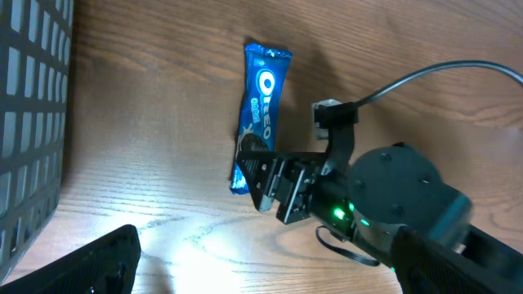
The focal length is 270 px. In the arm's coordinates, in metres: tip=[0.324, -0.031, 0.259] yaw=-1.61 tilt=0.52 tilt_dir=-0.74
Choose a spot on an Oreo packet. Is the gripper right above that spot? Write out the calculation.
Oreo packet: pixel (267, 60)
Going straight down, the gripper lands at: (191, 159)
Gap right in the image ≈ 0.094 m
Gap up in the image ≈ 0.130 m
Image right, in the arm's axes = (cos(yaw), sin(yaw)) = (cos(-1.61), sin(-1.61)) = (-0.039, -0.999)
Image up, in the arm's axes = (-sin(yaw), cos(yaw)) = (0.999, -0.039)
Move = gap right · image right + gap up · image up = 0.094 · (-0.039, -0.999) + 0.130 · (0.999, -0.039) = (0.126, -0.099) m
New position = tip + move = (0.324, -0.031) + (0.126, -0.099) = (0.450, -0.130) m
Length of the move = √(0.126² + (-0.099)²) = 0.160 m
Lined up (within 0.02 m)? 0.160 ≥ 0.02, so no
